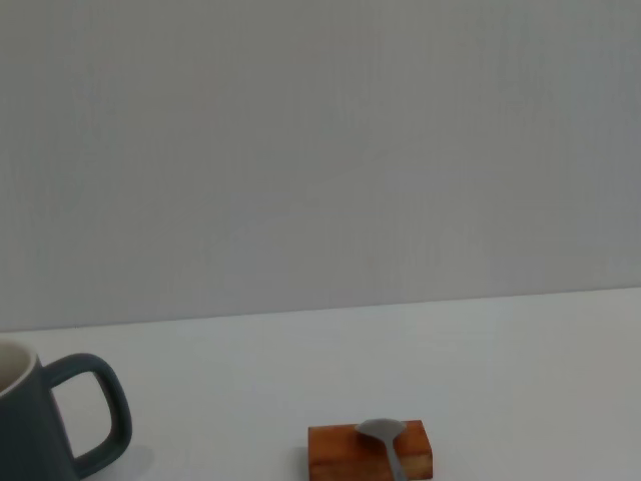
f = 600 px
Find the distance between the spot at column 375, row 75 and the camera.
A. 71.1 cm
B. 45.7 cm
B
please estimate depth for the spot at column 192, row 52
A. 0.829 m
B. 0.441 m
B
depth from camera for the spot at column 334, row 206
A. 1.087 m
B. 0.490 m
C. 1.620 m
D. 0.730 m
B
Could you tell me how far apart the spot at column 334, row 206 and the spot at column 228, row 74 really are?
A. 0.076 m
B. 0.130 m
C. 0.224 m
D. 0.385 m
B
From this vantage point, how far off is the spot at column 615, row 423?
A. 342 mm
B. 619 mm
A
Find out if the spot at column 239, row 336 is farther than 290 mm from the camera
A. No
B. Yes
B
